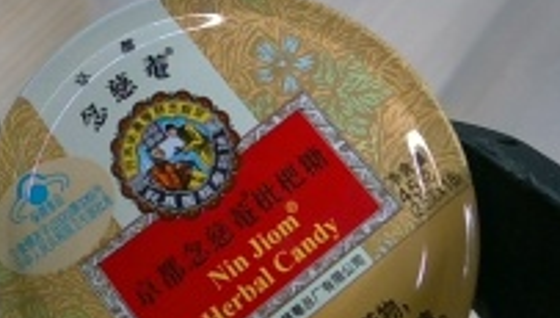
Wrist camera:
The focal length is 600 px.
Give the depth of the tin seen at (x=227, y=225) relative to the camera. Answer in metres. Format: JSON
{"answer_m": 0.079}
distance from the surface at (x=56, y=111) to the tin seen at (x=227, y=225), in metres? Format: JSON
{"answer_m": 0.028}
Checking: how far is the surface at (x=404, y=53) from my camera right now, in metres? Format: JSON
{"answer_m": 0.293}
